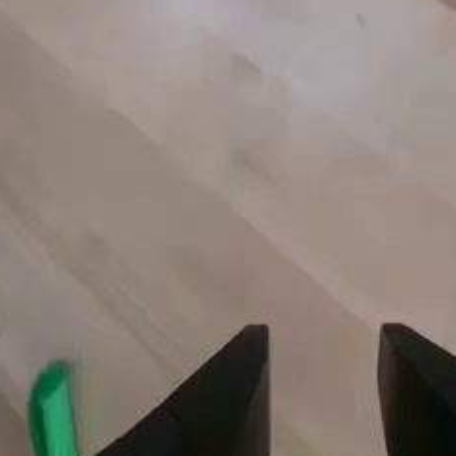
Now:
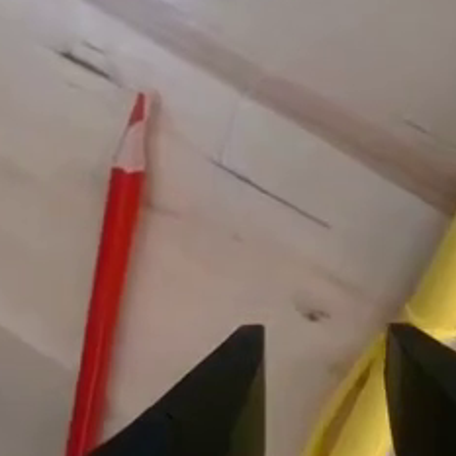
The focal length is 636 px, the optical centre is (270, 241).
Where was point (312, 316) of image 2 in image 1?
out of view
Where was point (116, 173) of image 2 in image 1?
out of view
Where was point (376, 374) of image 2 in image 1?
out of view
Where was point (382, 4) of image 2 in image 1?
out of view
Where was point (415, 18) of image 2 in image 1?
out of view
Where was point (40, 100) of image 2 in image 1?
out of view
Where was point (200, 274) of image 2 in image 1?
out of view
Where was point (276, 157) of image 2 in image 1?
out of view
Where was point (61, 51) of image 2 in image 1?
out of view
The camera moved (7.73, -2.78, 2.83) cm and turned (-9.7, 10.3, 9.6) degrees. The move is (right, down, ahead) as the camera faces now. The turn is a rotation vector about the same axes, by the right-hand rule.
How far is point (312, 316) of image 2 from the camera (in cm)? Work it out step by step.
Same point in image 1: out of view, so can't triangulate
Depth ≈ 13.9 cm
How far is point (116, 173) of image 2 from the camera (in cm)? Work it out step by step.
Same point in image 1: out of view, so can't triangulate
Depth ≈ 13.9 cm
